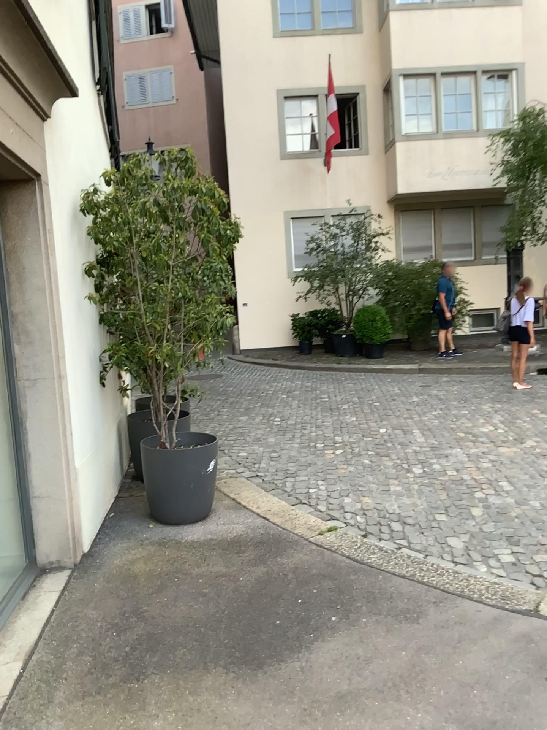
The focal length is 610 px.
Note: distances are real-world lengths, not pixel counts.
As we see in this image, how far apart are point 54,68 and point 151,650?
9.77ft

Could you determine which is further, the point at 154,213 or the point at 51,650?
the point at 154,213

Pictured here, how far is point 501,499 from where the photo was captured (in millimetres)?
4355

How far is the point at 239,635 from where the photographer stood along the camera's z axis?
2.67m

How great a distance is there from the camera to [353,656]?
250 centimetres

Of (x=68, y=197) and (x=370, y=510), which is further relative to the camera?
(x=370, y=510)

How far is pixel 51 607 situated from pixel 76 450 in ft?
3.03

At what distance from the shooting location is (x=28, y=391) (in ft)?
11.0

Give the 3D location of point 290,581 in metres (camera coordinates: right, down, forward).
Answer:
(0.08, 1.15, 3.20)

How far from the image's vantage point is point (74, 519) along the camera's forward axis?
349 centimetres

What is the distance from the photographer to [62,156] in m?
3.73

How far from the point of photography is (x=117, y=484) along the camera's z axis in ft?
16.0

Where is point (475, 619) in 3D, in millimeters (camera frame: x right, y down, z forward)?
(926, 1177, 2791)

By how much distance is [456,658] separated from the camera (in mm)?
2475

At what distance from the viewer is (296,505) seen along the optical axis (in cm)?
442

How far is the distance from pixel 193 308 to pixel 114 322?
87cm

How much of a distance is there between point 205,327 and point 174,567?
5.46 feet

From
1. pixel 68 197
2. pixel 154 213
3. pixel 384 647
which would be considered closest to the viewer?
pixel 384 647

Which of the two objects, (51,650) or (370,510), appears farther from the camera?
(370,510)

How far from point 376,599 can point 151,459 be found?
178 centimetres

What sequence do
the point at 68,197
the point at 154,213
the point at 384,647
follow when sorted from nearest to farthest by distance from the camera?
the point at 384,647
the point at 68,197
the point at 154,213

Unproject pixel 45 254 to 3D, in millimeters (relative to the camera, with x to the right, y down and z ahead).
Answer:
(-1252, -596, 3314)

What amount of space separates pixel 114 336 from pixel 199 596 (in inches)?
92.3
